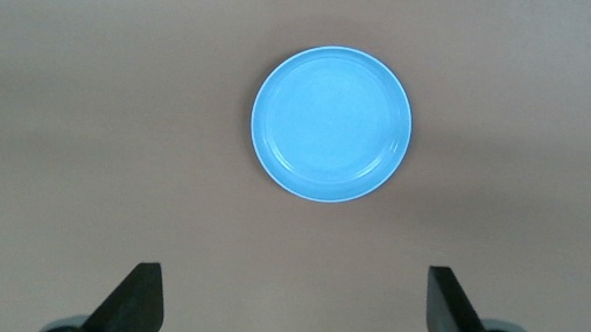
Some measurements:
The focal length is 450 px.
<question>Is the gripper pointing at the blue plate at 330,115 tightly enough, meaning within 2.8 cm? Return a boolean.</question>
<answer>True</answer>
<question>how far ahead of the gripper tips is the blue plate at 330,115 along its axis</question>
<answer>16.1 in</answer>
